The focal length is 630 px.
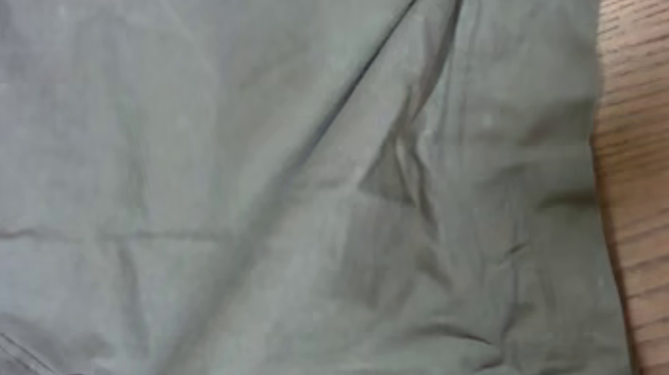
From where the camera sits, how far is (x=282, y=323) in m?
0.294

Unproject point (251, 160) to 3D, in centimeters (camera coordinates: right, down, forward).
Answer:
(-3.7, -1.2, 28.6)

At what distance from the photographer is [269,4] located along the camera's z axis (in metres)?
0.270

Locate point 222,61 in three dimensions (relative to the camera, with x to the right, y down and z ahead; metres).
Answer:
(-0.049, -0.056, 0.283)

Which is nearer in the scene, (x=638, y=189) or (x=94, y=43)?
(x=638, y=189)

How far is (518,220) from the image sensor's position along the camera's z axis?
0.247m

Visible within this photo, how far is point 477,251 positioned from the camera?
256 millimetres

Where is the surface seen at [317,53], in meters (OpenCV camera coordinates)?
(-0.007, -0.056, 0.266)

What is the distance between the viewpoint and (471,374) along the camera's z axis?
0.871ft

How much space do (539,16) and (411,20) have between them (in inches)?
1.95

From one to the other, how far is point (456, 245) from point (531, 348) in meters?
0.052

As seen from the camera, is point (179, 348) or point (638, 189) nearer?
point (638, 189)

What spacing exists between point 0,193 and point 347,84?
204mm

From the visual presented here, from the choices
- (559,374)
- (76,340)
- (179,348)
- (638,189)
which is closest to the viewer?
(638,189)

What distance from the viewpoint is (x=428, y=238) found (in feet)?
0.860

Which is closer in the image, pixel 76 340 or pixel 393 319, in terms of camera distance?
pixel 393 319

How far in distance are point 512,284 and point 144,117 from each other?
18.4cm

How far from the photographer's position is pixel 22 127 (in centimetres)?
33.0

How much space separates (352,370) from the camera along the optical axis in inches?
11.24

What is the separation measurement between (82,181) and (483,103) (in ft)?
0.662

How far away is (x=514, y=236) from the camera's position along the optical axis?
0.249m

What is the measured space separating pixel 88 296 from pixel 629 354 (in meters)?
0.260

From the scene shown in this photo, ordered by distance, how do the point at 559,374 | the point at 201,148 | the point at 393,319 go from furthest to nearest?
the point at 201,148
the point at 393,319
the point at 559,374
